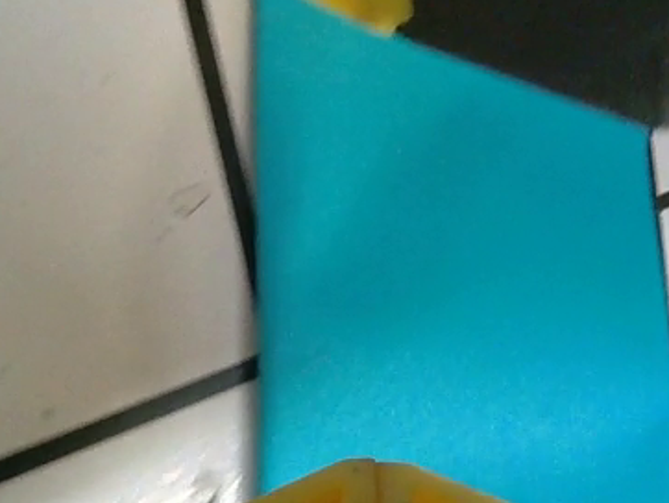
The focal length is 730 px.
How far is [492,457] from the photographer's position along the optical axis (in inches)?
6.00

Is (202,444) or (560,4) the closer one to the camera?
(560,4)

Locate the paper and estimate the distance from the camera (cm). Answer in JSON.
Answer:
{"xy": [453, 304], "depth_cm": 14.3}

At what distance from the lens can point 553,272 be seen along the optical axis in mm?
155

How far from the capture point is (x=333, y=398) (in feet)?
0.433

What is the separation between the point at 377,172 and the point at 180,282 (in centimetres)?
4.0

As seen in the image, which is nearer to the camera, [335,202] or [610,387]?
[335,202]

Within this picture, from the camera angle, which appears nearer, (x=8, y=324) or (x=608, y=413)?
(x=8, y=324)

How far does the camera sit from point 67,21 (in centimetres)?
10.3

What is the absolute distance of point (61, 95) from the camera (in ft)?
0.342

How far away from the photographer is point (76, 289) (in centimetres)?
10.8

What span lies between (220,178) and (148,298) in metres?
0.022

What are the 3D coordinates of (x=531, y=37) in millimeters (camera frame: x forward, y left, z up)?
(82, -22, 24)

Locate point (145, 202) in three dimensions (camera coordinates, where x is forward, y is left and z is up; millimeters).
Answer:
(112, 29, 7)

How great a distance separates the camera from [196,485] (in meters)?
0.121

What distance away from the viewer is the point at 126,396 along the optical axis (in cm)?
11.4

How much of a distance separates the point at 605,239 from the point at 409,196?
0.176 ft

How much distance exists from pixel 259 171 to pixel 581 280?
80mm
